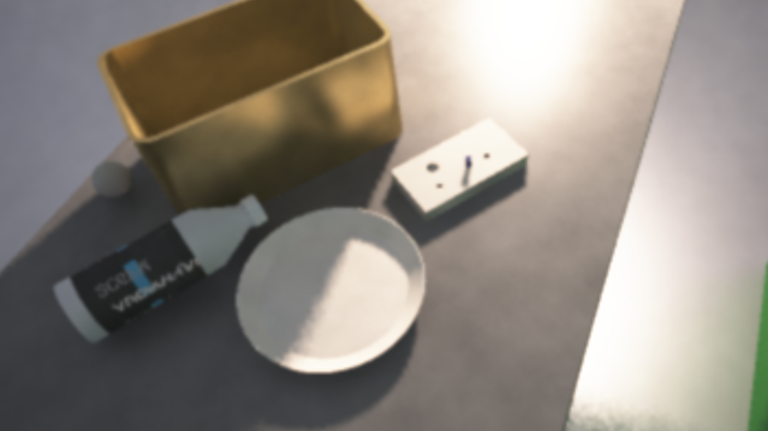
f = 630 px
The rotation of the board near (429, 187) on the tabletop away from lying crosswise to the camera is 31°.
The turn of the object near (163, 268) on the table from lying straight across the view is 35°.
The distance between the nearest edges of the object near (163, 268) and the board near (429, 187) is 0.14 m.
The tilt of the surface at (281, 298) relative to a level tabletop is 0°.
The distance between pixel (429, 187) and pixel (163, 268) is 0.27 m.
